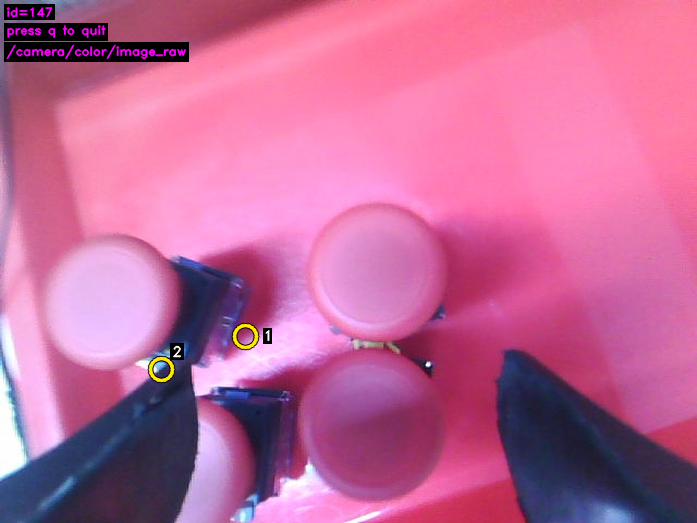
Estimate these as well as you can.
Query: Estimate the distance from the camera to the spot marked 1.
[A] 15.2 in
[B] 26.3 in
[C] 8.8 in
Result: C
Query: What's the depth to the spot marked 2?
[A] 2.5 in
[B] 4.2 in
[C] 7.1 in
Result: B
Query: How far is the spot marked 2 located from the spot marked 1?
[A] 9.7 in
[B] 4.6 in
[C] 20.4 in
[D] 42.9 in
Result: B
